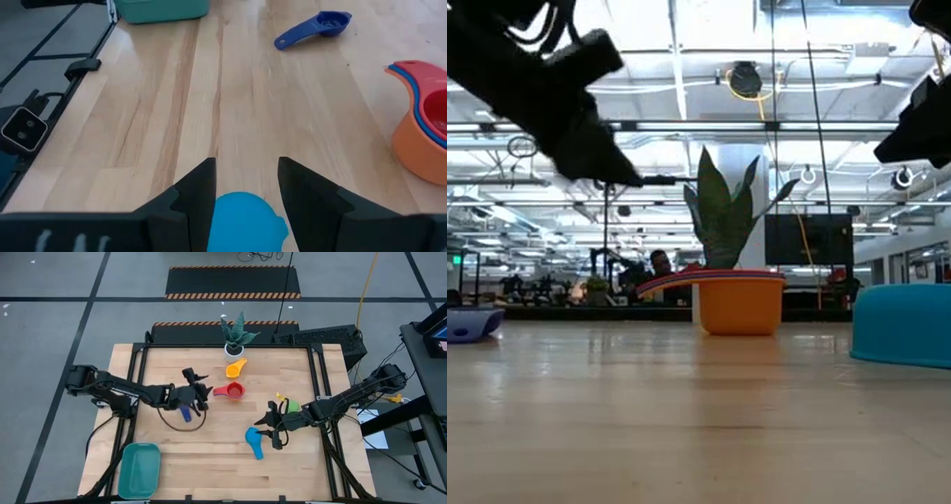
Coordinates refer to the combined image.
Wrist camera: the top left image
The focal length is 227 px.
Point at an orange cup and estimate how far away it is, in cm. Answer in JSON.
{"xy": [419, 142], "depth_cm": 19.7}
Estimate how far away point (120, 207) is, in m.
0.224
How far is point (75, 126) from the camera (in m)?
0.301
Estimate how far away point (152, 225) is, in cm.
3.6
